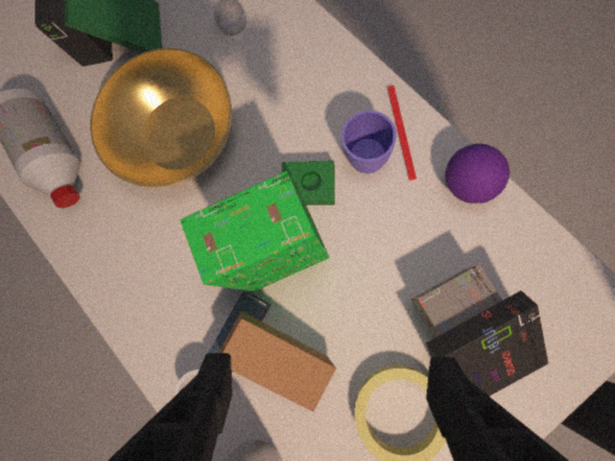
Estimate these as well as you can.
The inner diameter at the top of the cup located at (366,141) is 0.05 m.
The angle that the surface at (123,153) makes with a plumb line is 40°.
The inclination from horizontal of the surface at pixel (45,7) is 0°.
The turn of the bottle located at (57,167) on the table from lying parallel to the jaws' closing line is 55°.
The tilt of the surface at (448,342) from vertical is 46°.
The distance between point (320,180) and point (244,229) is 0.19 m.
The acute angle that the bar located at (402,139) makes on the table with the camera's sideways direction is 80°.
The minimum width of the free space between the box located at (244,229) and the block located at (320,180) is 0.01 m.
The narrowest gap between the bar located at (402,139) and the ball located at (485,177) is 0.03 m.
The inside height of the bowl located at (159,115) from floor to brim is 0.05 m.
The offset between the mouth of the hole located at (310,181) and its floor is 0.01 m.
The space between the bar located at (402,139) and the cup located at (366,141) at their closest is 0.02 m.
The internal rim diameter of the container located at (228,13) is 0.04 m.
